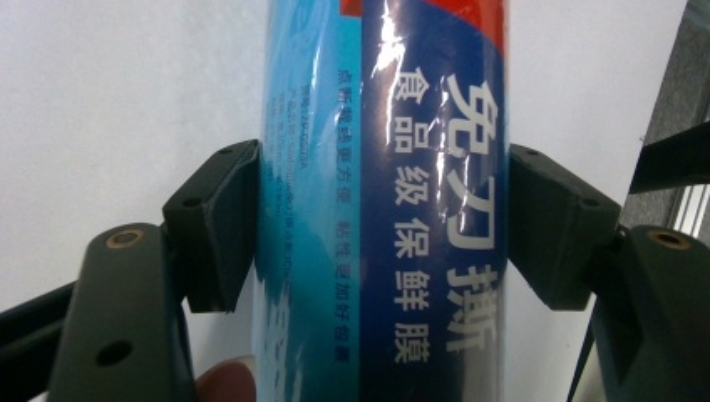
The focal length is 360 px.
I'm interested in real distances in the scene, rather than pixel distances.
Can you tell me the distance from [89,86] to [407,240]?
0.108 meters

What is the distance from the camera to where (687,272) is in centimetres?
6.2

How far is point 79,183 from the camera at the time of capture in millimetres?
108

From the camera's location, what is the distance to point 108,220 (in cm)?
10.9

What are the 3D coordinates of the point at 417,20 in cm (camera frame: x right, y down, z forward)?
(1.2, -3.5, 7.1)

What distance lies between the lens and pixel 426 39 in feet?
0.233

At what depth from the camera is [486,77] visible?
0.077 metres

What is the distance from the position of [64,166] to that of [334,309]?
96mm

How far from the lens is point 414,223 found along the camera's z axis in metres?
0.071

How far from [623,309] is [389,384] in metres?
0.047

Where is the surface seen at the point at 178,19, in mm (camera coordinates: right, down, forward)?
(-57, -59, 117)

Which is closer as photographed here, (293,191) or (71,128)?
(293,191)

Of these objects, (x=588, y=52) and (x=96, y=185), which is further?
(x=588, y=52)

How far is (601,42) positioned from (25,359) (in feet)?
0.639

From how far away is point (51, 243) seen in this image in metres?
0.106

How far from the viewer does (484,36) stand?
7.6cm

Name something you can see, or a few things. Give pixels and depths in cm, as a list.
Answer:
- roll (385, 201): 7.0 cm

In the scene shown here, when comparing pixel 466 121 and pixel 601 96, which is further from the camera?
pixel 601 96
